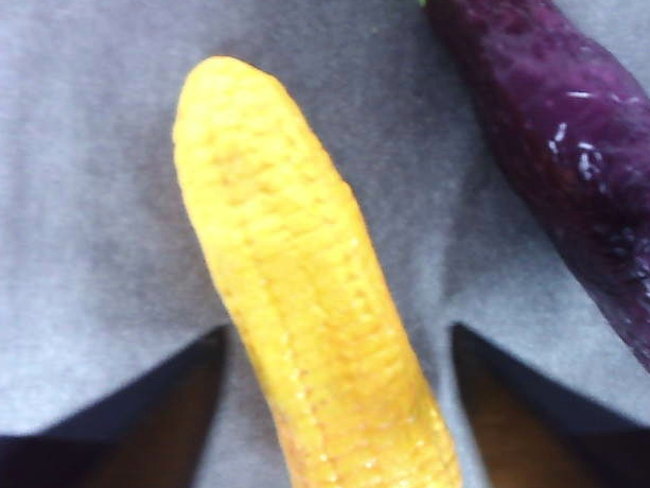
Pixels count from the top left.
the surface at (633,367) compared to the surface at (32,468), nearer	surface at (32,468)
the surface at (285,371) camera range (mm)	111
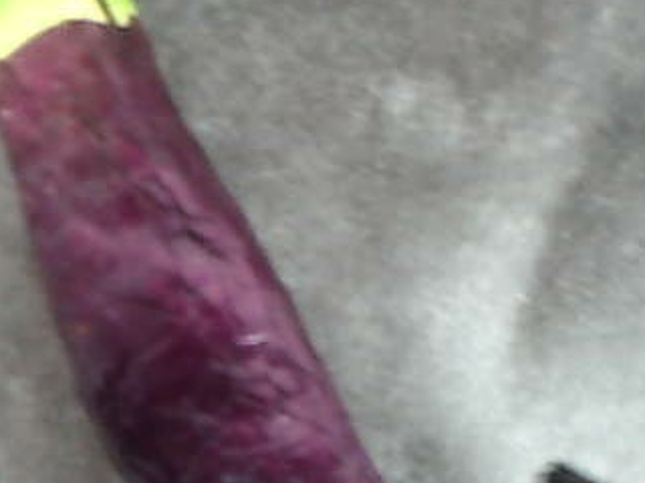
the surface at (134,411) compared to the surface at (470,320), nearer	surface at (134,411)
the surface at (337,292) camera range (mm)	158
